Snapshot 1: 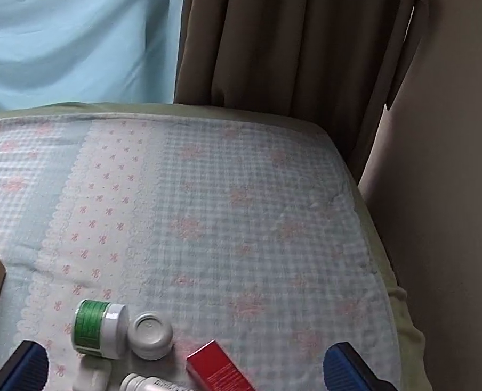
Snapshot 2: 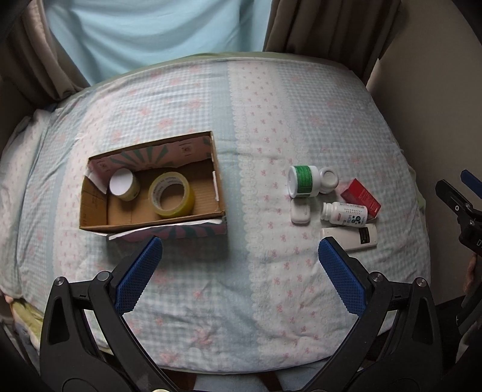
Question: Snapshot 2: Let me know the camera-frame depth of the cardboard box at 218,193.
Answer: 32.9 cm

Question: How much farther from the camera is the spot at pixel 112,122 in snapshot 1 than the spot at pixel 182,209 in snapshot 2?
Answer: 31.2 cm

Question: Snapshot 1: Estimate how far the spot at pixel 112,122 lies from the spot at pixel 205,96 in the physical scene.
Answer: 29.0 cm

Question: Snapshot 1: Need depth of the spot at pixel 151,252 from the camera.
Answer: 44.6 cm

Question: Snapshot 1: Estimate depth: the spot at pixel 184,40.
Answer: 78.0 cm

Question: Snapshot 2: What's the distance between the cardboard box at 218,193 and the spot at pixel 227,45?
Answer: 91.7 cm

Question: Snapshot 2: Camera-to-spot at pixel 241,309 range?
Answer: 32.3 cm

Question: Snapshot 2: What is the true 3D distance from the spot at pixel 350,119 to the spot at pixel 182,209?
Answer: 58.7 cm

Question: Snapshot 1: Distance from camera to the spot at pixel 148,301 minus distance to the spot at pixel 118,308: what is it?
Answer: 7.1 cm

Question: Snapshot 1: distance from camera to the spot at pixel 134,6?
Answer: 85.1 cm

